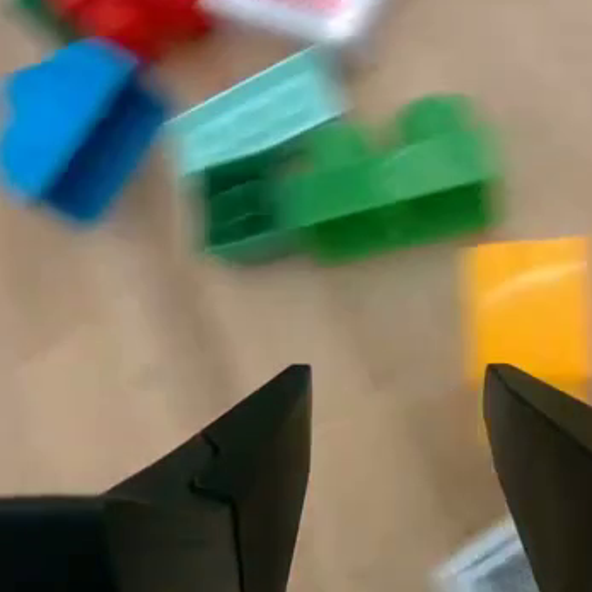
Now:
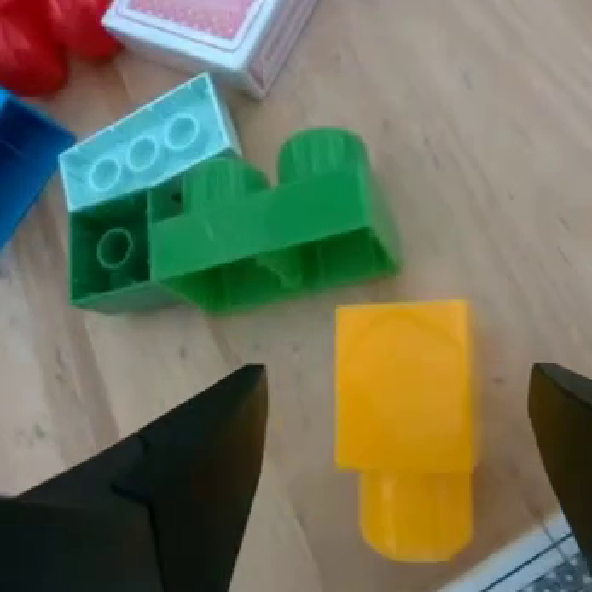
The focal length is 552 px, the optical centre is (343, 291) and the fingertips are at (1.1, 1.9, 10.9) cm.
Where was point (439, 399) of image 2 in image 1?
[562, 324]
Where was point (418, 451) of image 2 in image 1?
[552, 361]
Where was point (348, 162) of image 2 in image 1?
[466, 123]
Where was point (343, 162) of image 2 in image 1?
[461, 124]
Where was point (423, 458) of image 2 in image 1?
[558, 367]
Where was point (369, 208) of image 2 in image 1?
[485, 163]
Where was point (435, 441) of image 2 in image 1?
[566, 355]
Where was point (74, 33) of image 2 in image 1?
[176, 9]
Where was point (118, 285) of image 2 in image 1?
[249, 234]
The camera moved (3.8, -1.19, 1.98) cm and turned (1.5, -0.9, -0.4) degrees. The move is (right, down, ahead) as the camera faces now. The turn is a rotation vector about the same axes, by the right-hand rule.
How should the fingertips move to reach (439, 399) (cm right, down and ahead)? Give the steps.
Same point in image 1: (562, 324)
Lens distortion: small
Without the rotation = (562, 324) rotated by (-1.5, 0.9, 0.4) degrees = (572, 340)
Disparity in x = 572 − 439 = 133 px
Pixels from centre = 572 − 343 = 229 px
Depth = (focal length × move right − pixels from centre × move ahead) / disparity = (552 × 3.8 − 229 × 1.98) / 133 = (2097.6 − 453.42) / 133 = 1644.18 / 133 = 12.4 cm
Right of the camera = (x − centre x) × depth / focal length = (439 − 343) × 12.4 / 552 = 2.2 cm
Down from the camera = (y − centre y) × depth / focal length = (399 − 291) × 12.4 / 552 = 2.4 cm
From the fingertips = (right, down, depth) − fingertips = (2.2, 2.4, 12.4) − (1.1, 1.9, 10.9) = (1.1, 0.5, 1.5) cm
Between the fingers? maybe
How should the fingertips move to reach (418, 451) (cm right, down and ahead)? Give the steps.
Same point in image 1: (552, 361)
Lens distortion: small
Without the rotation = (552, 361) rotated by (-1.5, 0.9, 0.4) degrees = (562, 378)
Disparity in x = 562 − 418 = 144 px
Pixels from centre = 562 − 343 = 219 px
Depth = (focal length × move right − pixels from centre × move ahead) / disparity = (552 × 3.8 − 219 × 1.98) / 144 = (2097.6 − 433.62) / 144 = 1663.98 / 144 = 11.6 cm
Right of the camera = (x − centre x) × depth / focal length = (418 − 343) × 11.6 / 552 = 1.6 cm
Down from the camera = (y − centre y) × depth / focal length = (451 − 291) × 11.6 / 552 = 3.4 cm
From the fingertips = (right, down, depth) − fingertips = (1.6, 3.4, 11.6) − (1.1, 1.9, 10.9) = (0.5, 1.5, 0.7) cm
Between the fingers? maybe
